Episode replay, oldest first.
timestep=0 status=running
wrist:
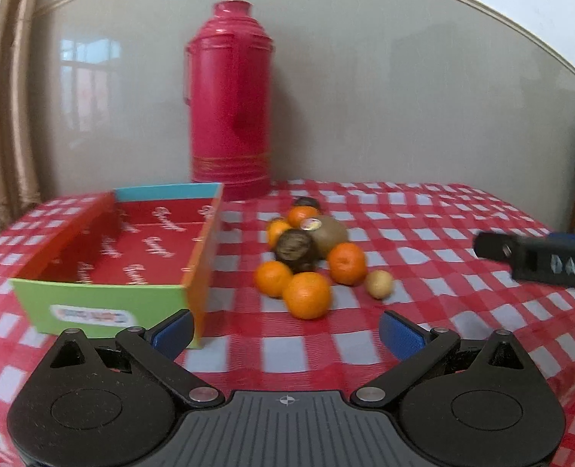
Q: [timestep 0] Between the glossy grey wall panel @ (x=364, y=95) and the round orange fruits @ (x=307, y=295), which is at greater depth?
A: Of the glossy grey wall panel @ (x=364, y=95) and the round orange fruits @ (x=307, y=295), the camera is farther from the glossy grey wall panel.
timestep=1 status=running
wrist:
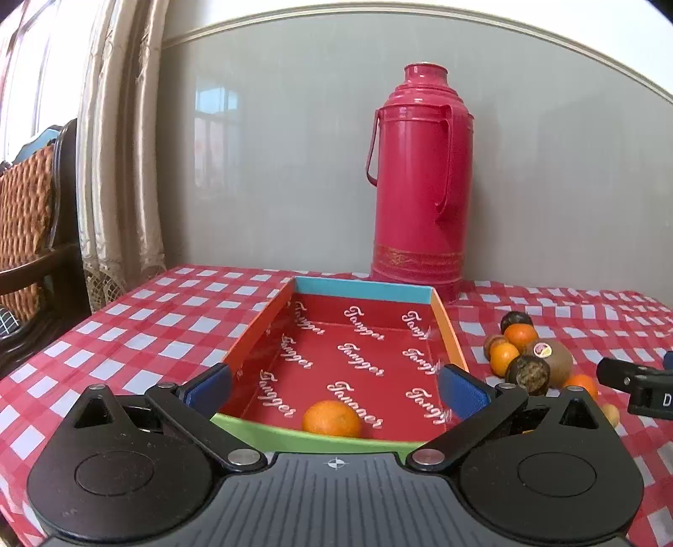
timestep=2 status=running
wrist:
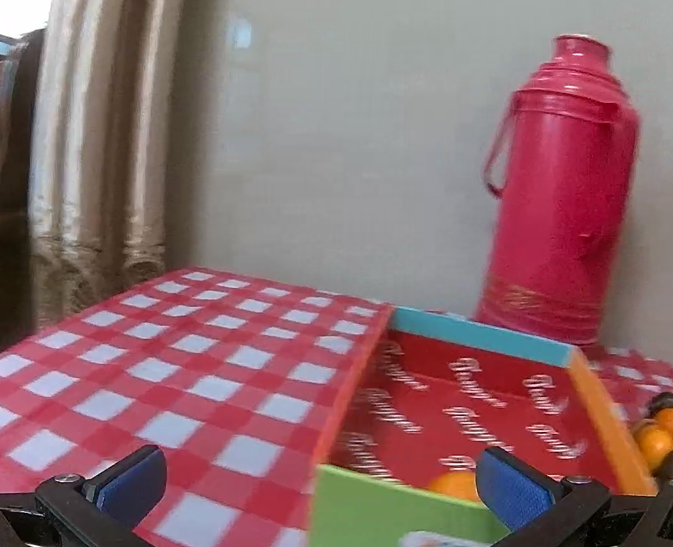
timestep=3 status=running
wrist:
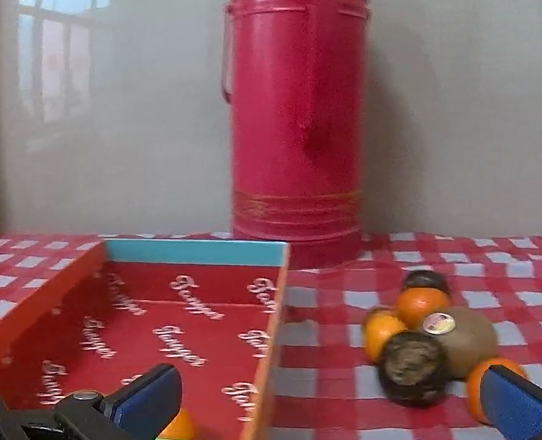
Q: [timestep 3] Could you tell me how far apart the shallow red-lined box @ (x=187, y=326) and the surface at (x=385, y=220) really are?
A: The actual distance between the shallow red-lined box @ (x=187, y=326) and the surface at (x=385, y=220) is close to 342 mm.
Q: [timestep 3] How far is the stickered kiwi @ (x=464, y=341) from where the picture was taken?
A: The camera is separated from the stickered kiwi @ (x=464, y=341) by 256 mm.
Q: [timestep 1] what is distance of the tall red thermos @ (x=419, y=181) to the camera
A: The distance from the camera to the tall red thermos @ (x=419, y=181) is 391 mm.
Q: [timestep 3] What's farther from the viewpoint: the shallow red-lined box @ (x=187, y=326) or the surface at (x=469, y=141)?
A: Of the two, the shallow red-lined box @ (x=187, y=326) and the surface at (x=469, y=141), the farther is the surface at (x=469, y=141).
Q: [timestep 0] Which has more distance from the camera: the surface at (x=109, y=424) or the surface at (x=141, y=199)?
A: Of the surface at (x=141, y=199) and the surface at (x=109, y=424), the more distant from the viewpoint is the surface at (x=141, y=199).
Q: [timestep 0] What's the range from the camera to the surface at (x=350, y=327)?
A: The camera depth at the surface at (x=350, y=327) is 214 mm.
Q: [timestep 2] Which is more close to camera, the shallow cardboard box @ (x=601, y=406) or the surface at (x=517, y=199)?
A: Depth-wise, of the shallow cardboard box @ (x=601, y=406) and the surface at (x=517, y=199), the nearer is the shallow cardboard box @ (x=601, y=406).
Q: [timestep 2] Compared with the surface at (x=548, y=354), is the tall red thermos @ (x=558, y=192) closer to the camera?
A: No.
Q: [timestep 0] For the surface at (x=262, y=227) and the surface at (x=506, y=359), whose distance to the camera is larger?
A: Looking at the surface at (x=262, y=227) and the surface at (x=506, y=359), the one further back is the surface at (x=262, y=227).
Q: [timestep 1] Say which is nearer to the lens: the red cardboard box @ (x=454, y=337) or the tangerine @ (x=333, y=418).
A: In the comparison between the red cardboard box @ (x=454, y=337) and the tangerine @ (x=333, y=418), the closer to the camera is the tangerine.
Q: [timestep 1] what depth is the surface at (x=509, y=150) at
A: From the lens, the surface at (x=509, y=150) is about 486 mm away.
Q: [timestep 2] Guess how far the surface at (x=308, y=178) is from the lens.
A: From the lens, the surface at (x=308, y=178) is about 652 mm away.
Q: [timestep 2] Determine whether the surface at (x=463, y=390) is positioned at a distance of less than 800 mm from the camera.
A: Yes.
